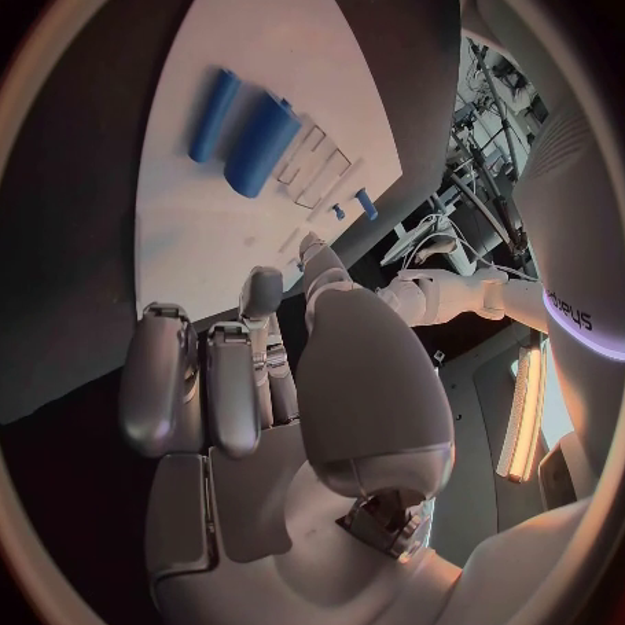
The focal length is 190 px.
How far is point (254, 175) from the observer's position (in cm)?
11.3

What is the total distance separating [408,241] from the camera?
1.55 metres

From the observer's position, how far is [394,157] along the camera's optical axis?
0.25m

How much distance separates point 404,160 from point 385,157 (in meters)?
0.08

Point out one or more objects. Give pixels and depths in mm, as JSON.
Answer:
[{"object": "cylinders", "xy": [258, 144], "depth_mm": 100}]

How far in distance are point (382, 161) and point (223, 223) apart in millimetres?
244

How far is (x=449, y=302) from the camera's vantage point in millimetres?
380

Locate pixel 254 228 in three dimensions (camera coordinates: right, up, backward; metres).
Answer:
(-0.071, 0.084, -0.215)

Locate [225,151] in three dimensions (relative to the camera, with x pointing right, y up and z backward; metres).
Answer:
(-0.065, 0.099, -0.111)

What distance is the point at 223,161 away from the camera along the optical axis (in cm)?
11.6

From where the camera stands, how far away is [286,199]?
205mm

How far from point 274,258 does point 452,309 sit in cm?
42.7

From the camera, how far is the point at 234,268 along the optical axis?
259mm

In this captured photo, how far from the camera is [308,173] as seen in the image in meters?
0.17

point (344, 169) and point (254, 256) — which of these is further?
point (254, 256)

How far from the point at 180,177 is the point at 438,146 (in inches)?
18.31

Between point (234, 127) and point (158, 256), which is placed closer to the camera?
point (234, 127)

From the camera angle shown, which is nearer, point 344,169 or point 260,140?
point 260,140
